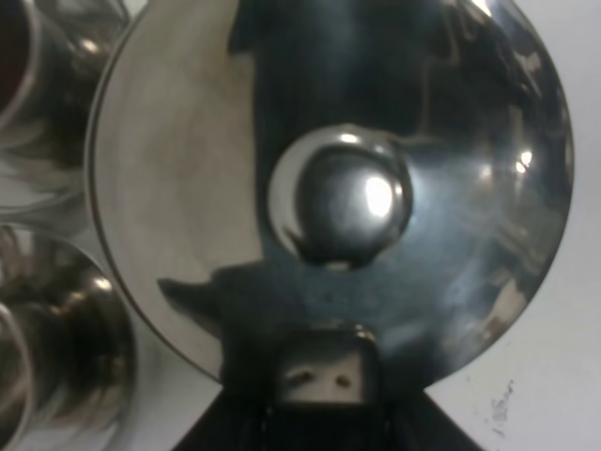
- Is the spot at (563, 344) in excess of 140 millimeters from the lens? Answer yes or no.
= yes
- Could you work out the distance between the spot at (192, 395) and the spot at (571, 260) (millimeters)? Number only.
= 141
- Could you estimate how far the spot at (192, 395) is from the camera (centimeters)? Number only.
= 20.0
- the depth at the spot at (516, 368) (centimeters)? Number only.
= 20.4
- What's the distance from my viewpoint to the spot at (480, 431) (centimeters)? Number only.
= 20.6
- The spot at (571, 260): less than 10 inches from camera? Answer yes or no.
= yes
